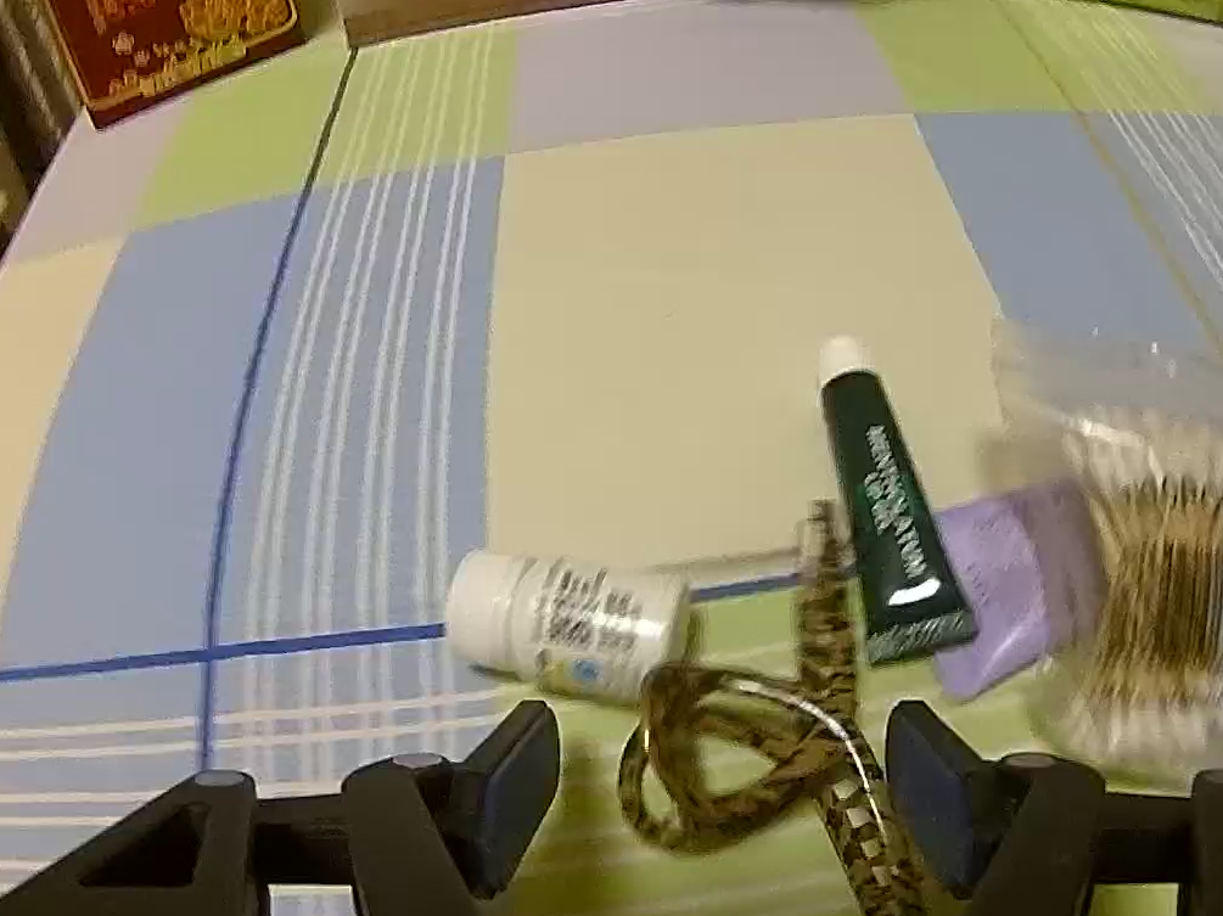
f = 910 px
Operator: longest dimension the small white pill bottle
[cm] Round it. Just the number.
Robot: 5
Operator: Would the small white pill bottle make it through a 1.7 cm-wide passage? Answer yes or no.
Robot: No
Operator: the depth at the dark green tube? [cm] Round it. Just the number.
Robot: 19
Operator: depth of the tabletop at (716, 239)
[cm] Round it. Just the number.
Robot: 25
Operator: I want to know how far the brown snake-pattern hair clip is from the camera. [cm] Round it. Just the number.
Robot: 18
